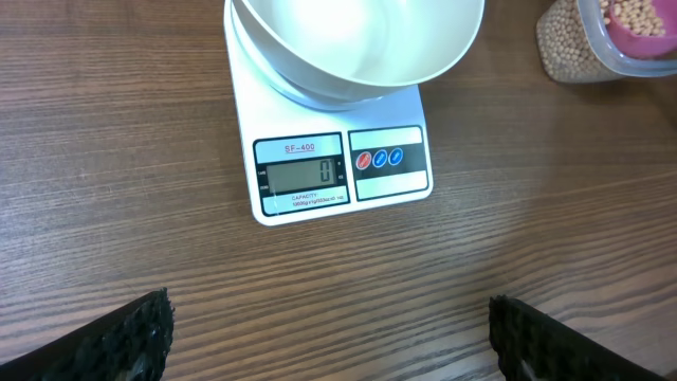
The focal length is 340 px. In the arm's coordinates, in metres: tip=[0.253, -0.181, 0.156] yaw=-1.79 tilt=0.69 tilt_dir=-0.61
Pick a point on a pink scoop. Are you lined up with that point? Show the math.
Pink scoop: at (642, 47)
Going straight down, the gripper lands at: (268, 274)
Offset right in the picture ≈ 0.319 m
Offset up in the picture ≈ 0.202 m
Picture right, in the arm's axes = (cos(yaw), sin(yaw)) = (cos(-1.79), sin(-1.79)) = (-0.217, -0.976)
Picture up, in the arm's axes = (-sin(yaw), cos(yaw)) = (0.976, -0.217)
Move = offset right · picture right + offset up · picture up = 0.319 · (-0.217, -0.976) + 0.202 · (0.976, -0.217) = (0.128, -0.355) m
Goal = tip + move = (0.253, -0.181) + (0.128, -0.355) = (0.381, -0.536) m
Length of the move = √(0.128² + (-0.355)²) = 0.377 m
Lined up (within 0.02 m)? 0.377 ≥ 0.02, so no
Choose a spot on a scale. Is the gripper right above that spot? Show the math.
Scale: at (336, 155)
Going straight down, the gripper lands at: (268, 274)
Offset right in the picture ≈ 0.046 m
Offset up in the picture ≈ 0.090 m
Picture right, in the arm's axes = (cos(yaw), sin(yaw)) = (cos(-1.79), sin(-1.79)) = (-0.217, -0.976)
Picture up, in the arm's axes = (-sin(yaw), cos(yaw)) = (0.976, -0.217)
Move = offset right · picture right + offset up · picture up = 0.046 · (-0.217, -0.976) + 0.090 · (0.976, -0.217) = (0.078, -0.064) m
Goal = tip + move = (0.253, -0.181) + (0.078, -0.064) = (0.331, -0.245) m
Length of the move = √(0.078² + (-0.064)²) = 0.101 m
Lined up (within 0.02 m)? 0.101 ≥ 0.02, so no
